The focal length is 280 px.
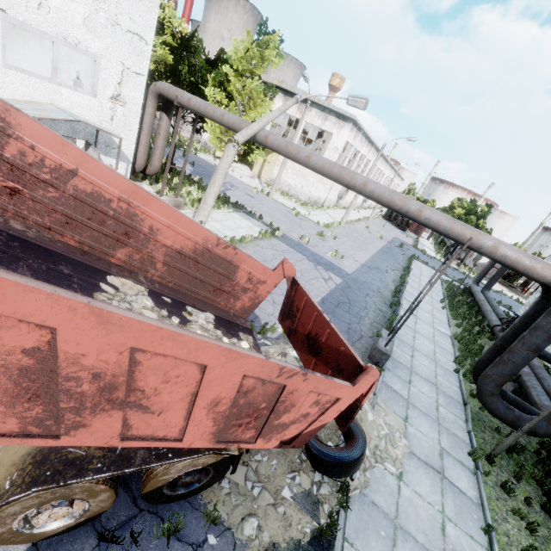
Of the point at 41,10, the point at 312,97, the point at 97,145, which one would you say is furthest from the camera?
the point at 312,97

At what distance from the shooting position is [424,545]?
5270mm

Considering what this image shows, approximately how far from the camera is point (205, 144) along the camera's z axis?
37625 millimetres

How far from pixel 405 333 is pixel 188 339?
1313 centimetres

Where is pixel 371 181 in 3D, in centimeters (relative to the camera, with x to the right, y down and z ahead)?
(310, -305, 891)

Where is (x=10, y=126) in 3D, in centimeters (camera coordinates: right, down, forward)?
(-317, -178, 330)

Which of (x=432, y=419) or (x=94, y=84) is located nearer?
(x=432, y=419)

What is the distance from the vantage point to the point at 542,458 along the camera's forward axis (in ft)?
28.7

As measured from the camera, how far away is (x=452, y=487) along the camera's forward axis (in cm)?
667

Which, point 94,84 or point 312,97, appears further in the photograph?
point 312,97

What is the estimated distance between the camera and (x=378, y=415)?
7664 mm

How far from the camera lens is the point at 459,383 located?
1116 centimetres

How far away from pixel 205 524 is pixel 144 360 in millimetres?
3629

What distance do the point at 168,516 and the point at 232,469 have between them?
3.70 feet

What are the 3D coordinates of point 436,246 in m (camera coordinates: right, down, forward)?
(30.51, -5.48, 52.34)

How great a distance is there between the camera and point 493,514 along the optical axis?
21.3ft

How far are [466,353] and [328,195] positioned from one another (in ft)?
86.0

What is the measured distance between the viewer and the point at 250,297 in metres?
6.31

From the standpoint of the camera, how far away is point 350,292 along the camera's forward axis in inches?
585

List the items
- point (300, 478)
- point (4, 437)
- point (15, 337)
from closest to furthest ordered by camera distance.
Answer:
point (15, 337), point (4, 437), point (300, 478)

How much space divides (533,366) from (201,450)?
1642cm

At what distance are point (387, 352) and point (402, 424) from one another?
2.48 m

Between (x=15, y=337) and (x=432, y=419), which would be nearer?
(x=15, y=337)
